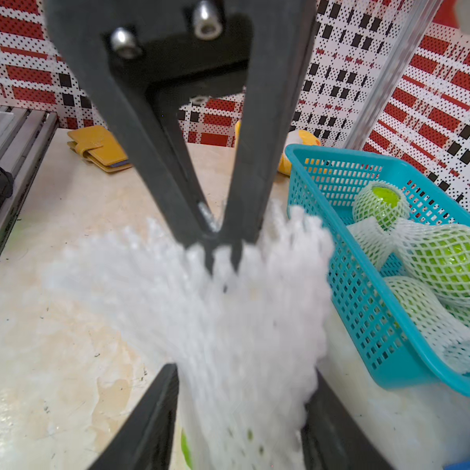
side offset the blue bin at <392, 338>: 15 centimetres right
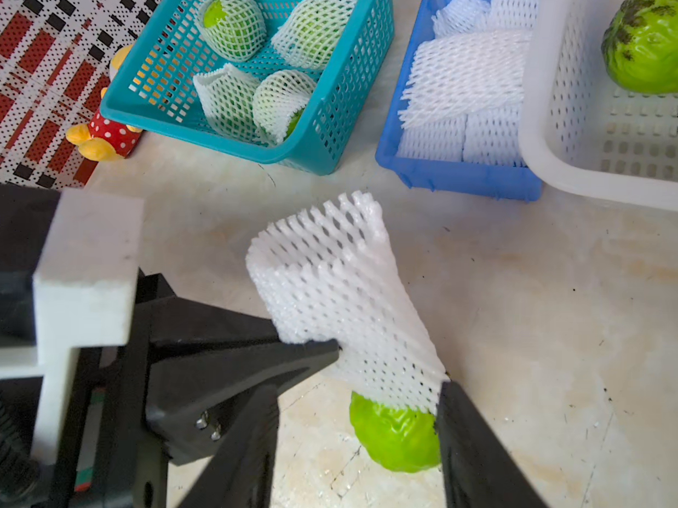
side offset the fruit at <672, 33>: 20 centimetres right
